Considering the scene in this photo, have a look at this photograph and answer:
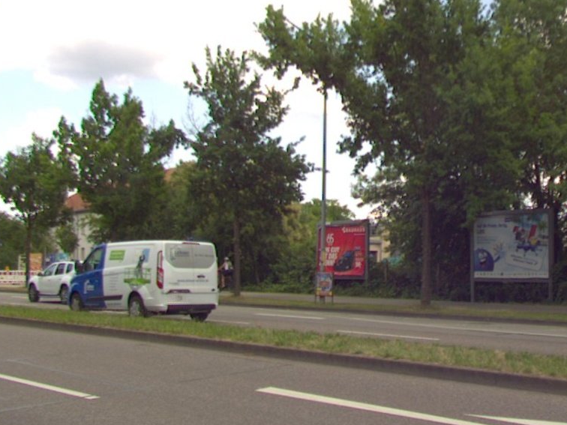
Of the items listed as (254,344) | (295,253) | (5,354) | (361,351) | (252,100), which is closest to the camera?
(361,351)

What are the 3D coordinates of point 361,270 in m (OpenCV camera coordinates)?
(3.82, 2.74, 35.83)

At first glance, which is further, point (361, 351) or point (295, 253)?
point (295, 253)

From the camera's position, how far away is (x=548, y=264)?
27.8 metres

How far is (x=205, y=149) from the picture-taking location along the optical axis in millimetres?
30982

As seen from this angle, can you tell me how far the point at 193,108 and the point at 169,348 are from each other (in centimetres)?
2059

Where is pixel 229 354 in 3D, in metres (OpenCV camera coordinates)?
(-0.76, 1.99, 10.92)

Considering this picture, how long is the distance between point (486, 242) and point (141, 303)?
16614 millimetres

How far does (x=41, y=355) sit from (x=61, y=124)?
2881 cm

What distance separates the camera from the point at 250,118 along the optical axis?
3004 centimetres

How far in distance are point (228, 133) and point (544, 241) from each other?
13115 millimetres

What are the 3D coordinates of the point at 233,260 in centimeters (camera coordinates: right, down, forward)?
(-114, 111, 1812)

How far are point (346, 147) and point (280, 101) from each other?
28.2ft

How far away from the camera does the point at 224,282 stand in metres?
17.8

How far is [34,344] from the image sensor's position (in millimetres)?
13135

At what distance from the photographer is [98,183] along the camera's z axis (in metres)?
39.0

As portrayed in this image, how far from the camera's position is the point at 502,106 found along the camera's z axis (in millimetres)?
19890

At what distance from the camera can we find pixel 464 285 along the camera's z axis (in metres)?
31.1

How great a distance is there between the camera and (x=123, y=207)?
38.3 meters

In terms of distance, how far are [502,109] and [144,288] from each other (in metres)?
10.3

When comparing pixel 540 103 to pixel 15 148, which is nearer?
pixel 540 103

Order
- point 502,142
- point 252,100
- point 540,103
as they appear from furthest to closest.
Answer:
point 252,100, point 540,103, point 502,142

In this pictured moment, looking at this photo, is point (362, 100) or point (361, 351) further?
point (362, 100)
